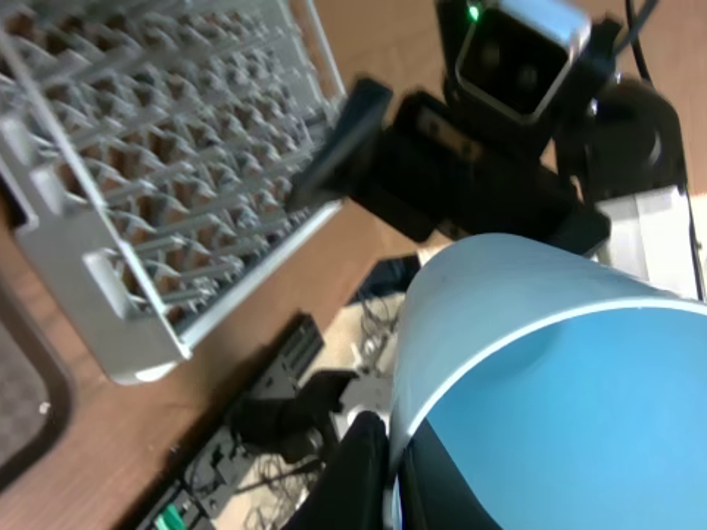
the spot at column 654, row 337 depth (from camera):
11.6 centimeters
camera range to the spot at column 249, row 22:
70.1 centimeters
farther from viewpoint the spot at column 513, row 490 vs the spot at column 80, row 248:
the spot at column 80, row 248
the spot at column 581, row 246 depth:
19.8 centimeters
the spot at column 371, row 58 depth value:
86.1 centimeters
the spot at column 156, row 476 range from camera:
48.0 centimeters
